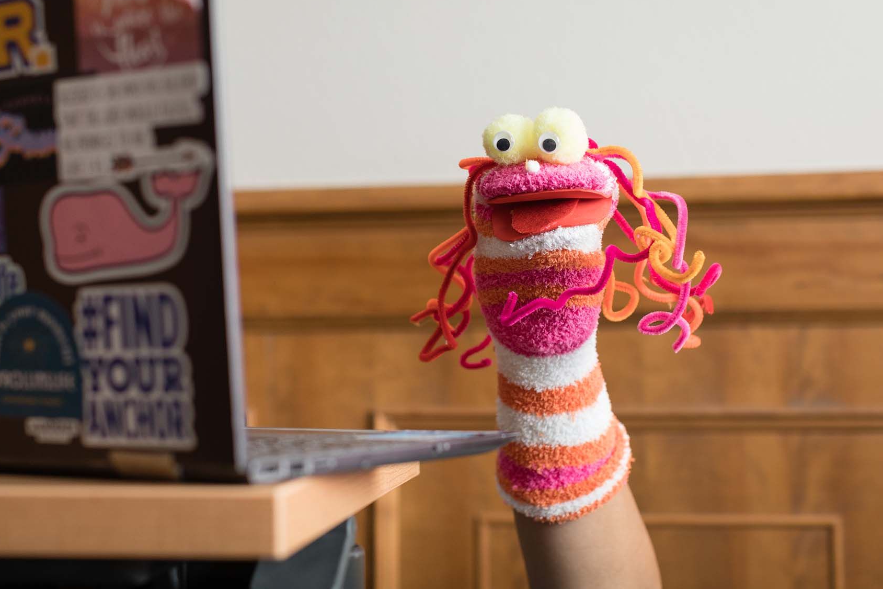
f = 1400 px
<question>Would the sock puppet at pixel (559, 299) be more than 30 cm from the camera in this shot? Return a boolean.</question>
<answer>True</answer>
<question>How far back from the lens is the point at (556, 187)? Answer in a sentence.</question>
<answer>That's 79.2 cm.</answer>
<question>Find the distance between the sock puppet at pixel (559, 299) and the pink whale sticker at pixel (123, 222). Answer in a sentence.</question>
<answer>The distance is about 30.0 cm.</answer>
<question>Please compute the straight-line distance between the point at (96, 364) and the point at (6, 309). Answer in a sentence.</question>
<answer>They're about 5.4 cm apart.</answer>
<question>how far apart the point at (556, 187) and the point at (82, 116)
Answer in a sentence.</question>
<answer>It comes to 30.1 cm.</answer>
